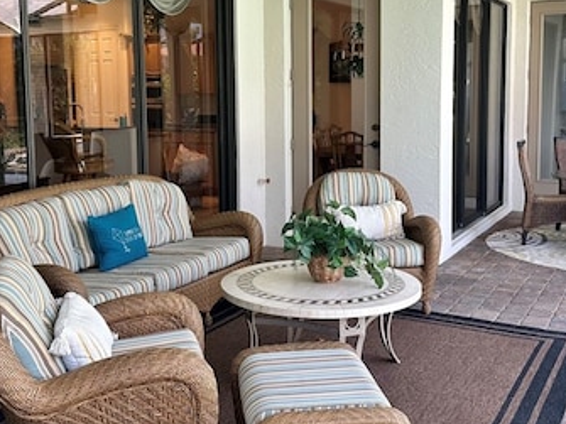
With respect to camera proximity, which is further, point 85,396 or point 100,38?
point 100,38

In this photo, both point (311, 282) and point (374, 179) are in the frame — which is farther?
point (374, 179)

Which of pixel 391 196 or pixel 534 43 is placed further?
pixel 534 43

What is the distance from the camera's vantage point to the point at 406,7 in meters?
5.54

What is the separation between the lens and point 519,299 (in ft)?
16.0

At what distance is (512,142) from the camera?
26.4 ft

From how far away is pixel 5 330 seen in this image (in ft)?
7.38

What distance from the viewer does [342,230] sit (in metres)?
3.33

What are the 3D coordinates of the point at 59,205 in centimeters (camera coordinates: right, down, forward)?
(-127, -4, 398)

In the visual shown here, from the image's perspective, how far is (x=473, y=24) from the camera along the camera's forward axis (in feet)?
22.0

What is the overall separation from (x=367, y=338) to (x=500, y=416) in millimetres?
1080

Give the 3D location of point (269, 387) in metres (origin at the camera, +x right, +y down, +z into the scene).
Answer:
(-0.05, 0.61, 2.48)

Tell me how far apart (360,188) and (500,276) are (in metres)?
1.45

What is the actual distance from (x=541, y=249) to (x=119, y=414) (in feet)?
16.3

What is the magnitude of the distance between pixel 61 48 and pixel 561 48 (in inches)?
230

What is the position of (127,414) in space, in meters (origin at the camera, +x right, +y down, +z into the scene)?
(-0.50, 0.65, 2.31)

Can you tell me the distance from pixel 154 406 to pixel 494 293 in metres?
3.33

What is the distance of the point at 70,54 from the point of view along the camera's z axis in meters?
4.56

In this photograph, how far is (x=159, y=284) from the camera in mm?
3862

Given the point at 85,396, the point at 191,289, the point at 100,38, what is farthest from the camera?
the point at 100,38

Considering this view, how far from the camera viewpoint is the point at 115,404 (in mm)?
2283

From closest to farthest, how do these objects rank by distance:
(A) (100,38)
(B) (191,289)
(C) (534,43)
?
(B) (191,289) → (A) (100,38) → (C) (534,43)

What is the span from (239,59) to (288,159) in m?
1.04
